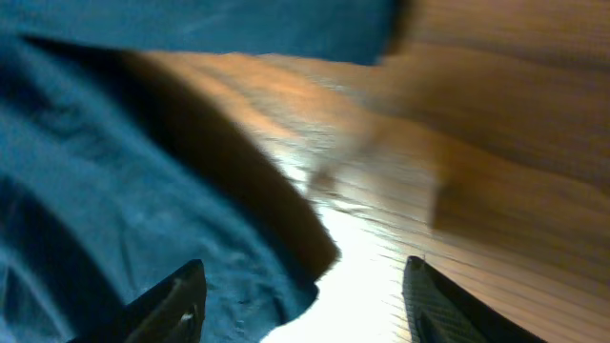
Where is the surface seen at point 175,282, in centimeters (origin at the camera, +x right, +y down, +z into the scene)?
(-3.1, 2.8, 7.5)

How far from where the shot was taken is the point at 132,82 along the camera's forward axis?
0.15m

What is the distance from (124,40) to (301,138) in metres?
0.10

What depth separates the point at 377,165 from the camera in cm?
11.3

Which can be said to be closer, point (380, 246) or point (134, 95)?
point (380, 246)

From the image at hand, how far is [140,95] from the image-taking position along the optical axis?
0.15 metres

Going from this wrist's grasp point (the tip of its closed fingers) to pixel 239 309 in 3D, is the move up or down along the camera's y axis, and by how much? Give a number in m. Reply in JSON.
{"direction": "down", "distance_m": 0.031}

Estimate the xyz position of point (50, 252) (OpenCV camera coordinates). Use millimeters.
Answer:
(-163, 53, 198)

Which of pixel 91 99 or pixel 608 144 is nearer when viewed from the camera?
pixel 608 144

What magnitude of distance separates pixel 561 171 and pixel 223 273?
0.448 ft

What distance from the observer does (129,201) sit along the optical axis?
0.533ft

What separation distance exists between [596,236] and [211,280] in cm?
14.9

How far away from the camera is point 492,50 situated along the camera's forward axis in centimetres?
9.4

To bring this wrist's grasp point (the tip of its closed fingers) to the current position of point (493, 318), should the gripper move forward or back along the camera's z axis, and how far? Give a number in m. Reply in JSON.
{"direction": "back", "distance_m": 0.036}

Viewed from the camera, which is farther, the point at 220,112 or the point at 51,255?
the point at 51,255

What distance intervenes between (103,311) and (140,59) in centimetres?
15.5

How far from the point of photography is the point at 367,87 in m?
0.11

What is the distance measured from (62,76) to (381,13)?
16.2cm

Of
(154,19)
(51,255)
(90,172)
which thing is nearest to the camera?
(154,19)

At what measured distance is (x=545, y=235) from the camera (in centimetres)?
9.8

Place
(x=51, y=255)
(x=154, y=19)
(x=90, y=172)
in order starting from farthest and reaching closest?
1. (x=51, y=255)
2. (x=90, y=172)
3. (x=154, y=19)

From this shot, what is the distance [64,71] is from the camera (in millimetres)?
158

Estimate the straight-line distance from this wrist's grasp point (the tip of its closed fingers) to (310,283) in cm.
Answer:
4.0

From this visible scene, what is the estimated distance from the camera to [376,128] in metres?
0.11

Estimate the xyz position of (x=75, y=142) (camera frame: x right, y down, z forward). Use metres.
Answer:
(-0.124, -0.015, 0.168)

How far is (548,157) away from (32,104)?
24.6 centimetres

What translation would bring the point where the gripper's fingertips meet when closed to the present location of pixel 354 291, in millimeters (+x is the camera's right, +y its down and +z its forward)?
(21, 14, 31)
